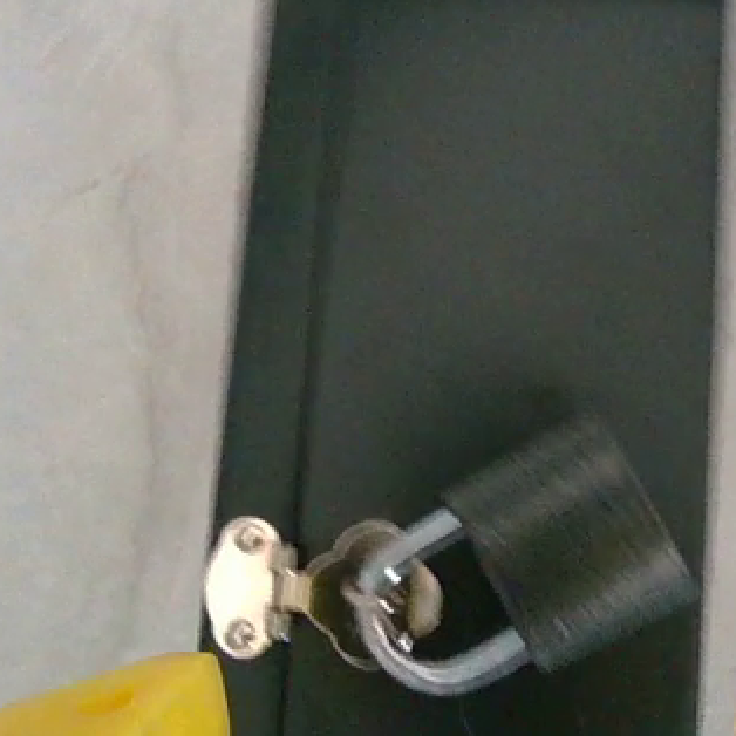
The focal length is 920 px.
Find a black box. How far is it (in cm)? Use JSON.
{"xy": [491, 212], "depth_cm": 16.3}
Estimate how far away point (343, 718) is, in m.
0.152
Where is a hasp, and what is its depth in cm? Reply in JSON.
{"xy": [247, 589], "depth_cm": 15.2}
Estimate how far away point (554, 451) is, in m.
0.148
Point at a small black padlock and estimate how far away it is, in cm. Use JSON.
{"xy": [573, 540], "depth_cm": 14.3}
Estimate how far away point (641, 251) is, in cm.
16.1
